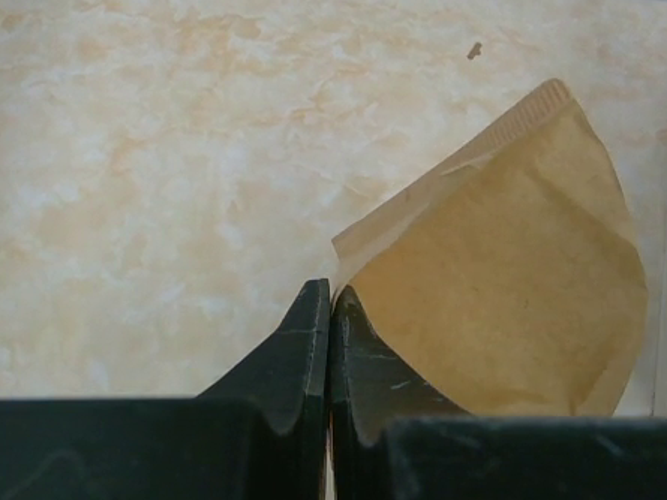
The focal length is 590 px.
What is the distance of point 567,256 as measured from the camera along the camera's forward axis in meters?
0.16

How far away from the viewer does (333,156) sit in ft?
1.62

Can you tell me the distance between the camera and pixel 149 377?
40.5 centimetres

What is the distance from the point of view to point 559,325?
0.16 m

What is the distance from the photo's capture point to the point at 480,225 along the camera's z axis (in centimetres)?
15.3

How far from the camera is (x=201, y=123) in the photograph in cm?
48.6

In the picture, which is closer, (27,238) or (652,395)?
(27,238)

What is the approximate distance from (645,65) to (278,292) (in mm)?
448

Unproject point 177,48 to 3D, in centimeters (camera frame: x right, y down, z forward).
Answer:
(-13.8, -17.9, 51.0)

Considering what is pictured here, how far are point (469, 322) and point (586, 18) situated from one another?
564 mm

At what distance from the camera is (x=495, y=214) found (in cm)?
15.3

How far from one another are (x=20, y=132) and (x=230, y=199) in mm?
177

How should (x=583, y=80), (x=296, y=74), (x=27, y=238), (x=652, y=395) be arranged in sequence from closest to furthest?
(x=27, y=238) → (x=652, y=395) → (x=296, y=74) → (x=583, y=80)

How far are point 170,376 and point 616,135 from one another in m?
0.45

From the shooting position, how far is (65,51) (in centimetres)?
49.1

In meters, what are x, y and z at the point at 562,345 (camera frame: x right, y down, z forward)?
(0.063, 0.026, 0.161)

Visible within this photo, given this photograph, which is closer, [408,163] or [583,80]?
[408,163]

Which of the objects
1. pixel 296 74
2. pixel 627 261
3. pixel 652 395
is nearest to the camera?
pixel 627 261

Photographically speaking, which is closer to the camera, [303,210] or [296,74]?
[303,210]

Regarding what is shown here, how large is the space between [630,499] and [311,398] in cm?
5.2

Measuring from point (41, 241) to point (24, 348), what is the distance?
0.08m

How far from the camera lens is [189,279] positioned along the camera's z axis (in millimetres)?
436

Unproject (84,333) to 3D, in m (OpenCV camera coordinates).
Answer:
(-0.175, 0.058, 0.410)
